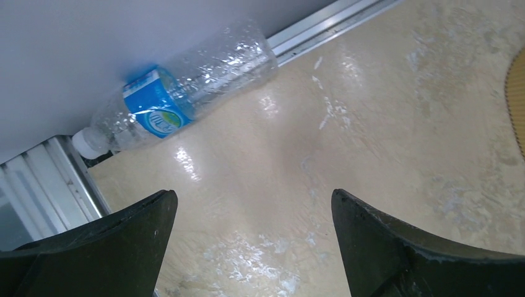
(1) Which piece, left or right, would the white cap near (x=88, y=151) land in if the picture were sliced top to bottom at a point between the bottle near (x=182, y=88) and the white cap near (x=88, y=151)?
Solution: Left
(2) If a flashlight at the bottle near (x=182, y=88) were aimed straight at the white cap near (x=88, y=151), which way across the photo would its beam point, left or right?
Solution: Left
(3) Which of the white cap near (x=88, y=151) or the bottle near (x=182, y=88) would a wiper moving upward from the image's bottom border reach sooner?
Solution: The white cap
